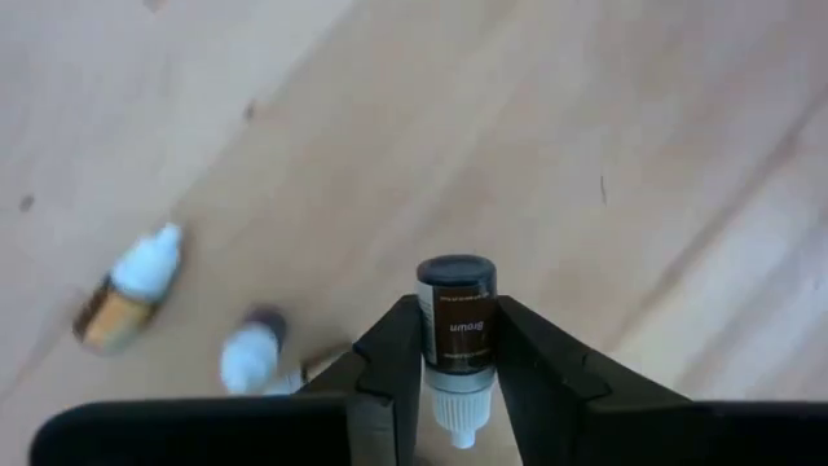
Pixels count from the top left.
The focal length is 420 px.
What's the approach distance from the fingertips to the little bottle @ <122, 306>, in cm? 2.5
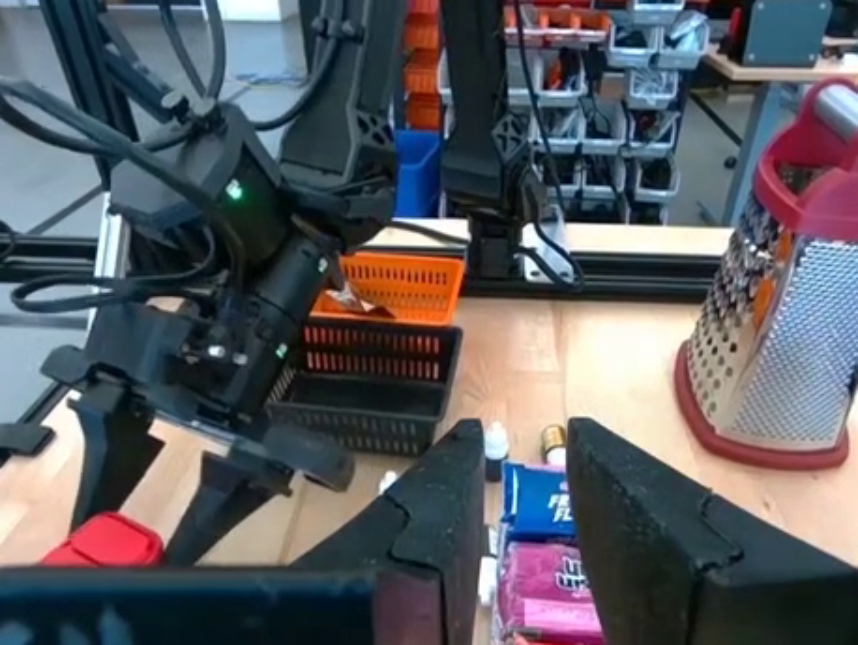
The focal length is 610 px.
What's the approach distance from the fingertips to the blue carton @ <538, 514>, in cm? 12.1
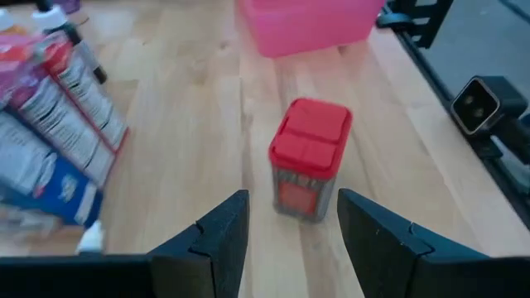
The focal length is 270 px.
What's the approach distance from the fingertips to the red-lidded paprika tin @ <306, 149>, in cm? 6.4
